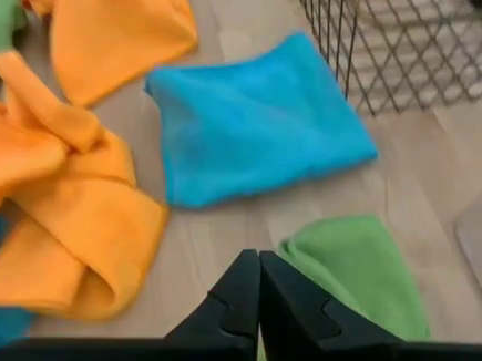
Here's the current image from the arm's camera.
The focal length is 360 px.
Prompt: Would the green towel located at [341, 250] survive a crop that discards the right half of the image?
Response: no

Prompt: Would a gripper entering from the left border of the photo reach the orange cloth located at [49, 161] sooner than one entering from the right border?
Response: yes

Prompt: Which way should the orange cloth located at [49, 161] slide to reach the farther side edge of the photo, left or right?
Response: right

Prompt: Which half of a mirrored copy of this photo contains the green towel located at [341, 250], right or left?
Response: left

